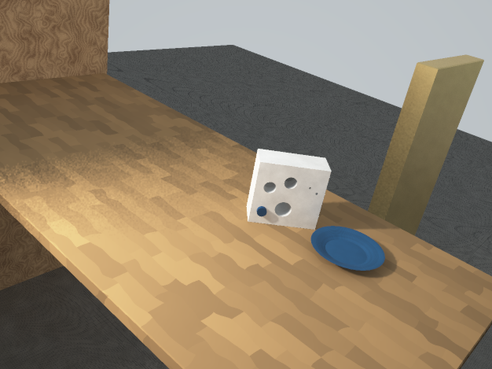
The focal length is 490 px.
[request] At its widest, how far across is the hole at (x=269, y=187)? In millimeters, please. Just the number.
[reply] 29
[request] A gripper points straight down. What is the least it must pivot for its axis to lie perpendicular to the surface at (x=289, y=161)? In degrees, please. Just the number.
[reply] 1
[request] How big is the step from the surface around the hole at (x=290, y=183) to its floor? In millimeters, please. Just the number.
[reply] 39
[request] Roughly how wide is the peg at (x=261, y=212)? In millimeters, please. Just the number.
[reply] 24
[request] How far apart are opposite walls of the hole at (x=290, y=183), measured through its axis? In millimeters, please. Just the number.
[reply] 30
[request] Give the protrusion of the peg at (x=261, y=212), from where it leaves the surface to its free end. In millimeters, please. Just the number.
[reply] 8
